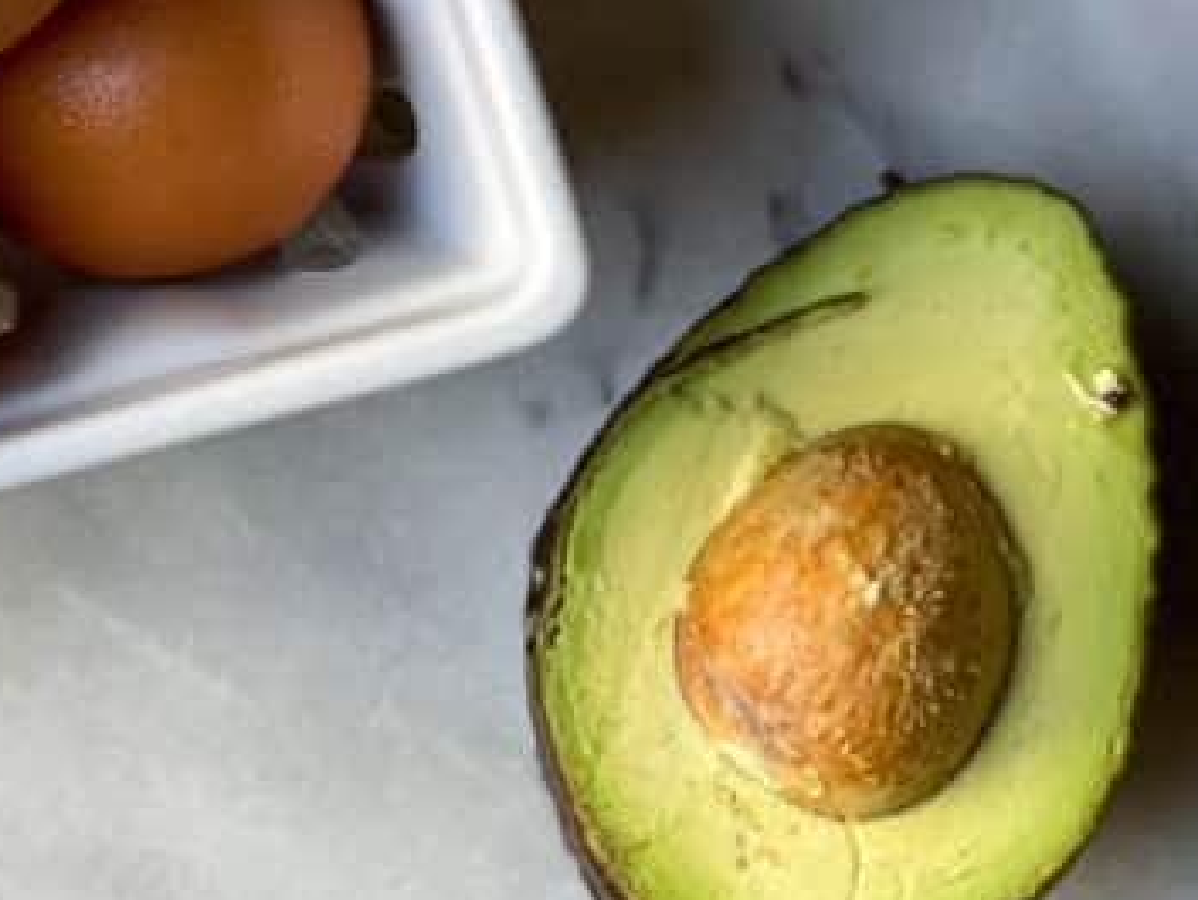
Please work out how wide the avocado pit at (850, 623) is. 0.034 m, roughly.
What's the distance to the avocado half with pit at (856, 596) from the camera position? Estimated at 0.571 m.
